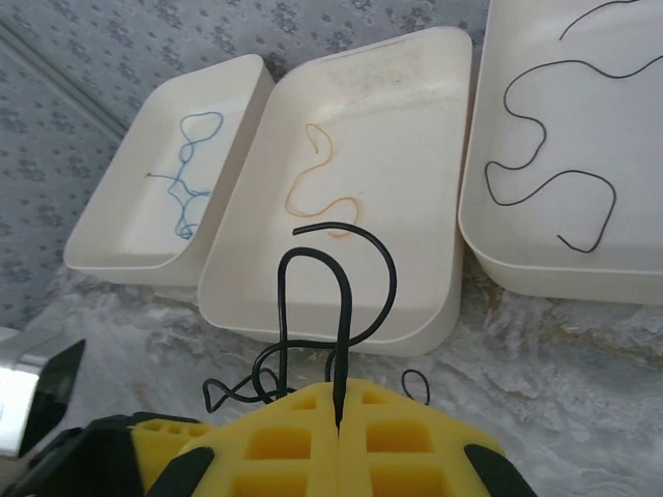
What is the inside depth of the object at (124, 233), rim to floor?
74 mm.
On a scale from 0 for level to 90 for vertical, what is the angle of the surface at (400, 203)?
1 deg.
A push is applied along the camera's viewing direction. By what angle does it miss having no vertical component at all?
51 deg.
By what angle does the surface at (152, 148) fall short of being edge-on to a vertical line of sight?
6 deg.
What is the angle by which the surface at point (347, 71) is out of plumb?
6 deg.
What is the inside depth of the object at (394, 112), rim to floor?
73 mm.
